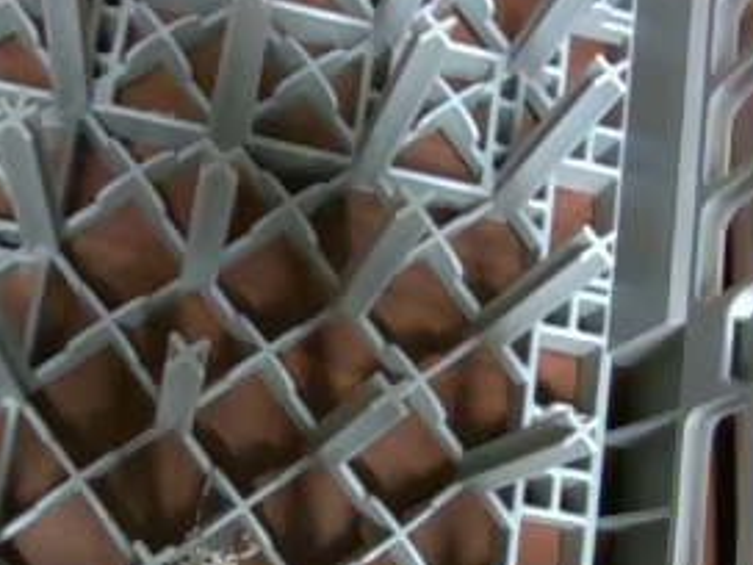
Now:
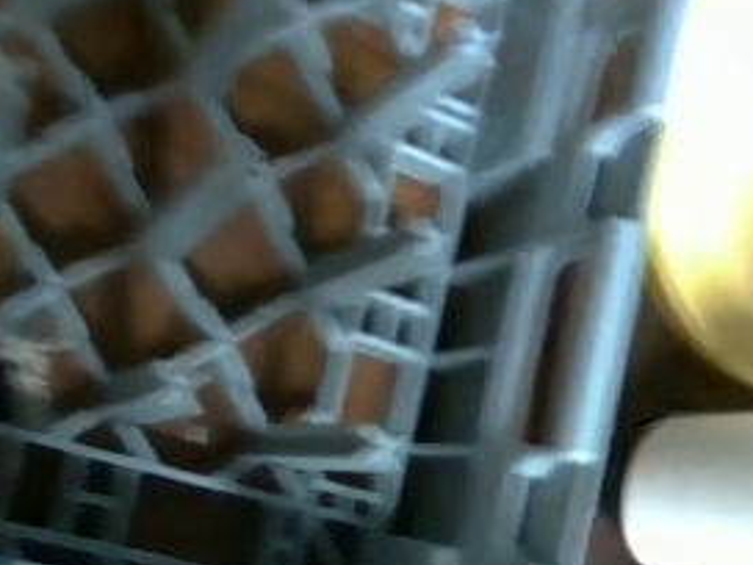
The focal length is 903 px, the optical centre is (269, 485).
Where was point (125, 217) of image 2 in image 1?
[297, 431]
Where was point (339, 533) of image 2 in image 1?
out of view
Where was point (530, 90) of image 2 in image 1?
[661, 263]
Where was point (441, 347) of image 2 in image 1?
[607, 511]
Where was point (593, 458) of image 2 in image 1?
out of view
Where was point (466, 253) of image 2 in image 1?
[618, 420]
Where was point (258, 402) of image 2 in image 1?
out of view
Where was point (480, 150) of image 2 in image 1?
[616, 320]
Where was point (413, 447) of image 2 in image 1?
out of view
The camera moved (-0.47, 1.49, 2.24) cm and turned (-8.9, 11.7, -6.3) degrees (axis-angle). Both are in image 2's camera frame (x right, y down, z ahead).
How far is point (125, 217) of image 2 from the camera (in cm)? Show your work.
Same point in image 1: (297, 431)
Lens distortion: small
Corrected for the turn = (297, 431) rotated by (8.9, -11.7, 6.3) degrees = (124, 279)
Shift in y = 279 - 217 = 62 px
Pixels from centre = 279 - 485 = -206 px
Depth = (focal length · move down - pixels from centre · move ahead) / shift = (903 · 1.49 - (-206) · 2.24) / 62 = (1345.47 - (-461.44)) / 62 = 1806.91 / 62 = 29.1 cm
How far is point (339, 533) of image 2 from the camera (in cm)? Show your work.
Same point in image 1: out of view, so can't triangulate
Depth by eye ≈ 30.6 cm
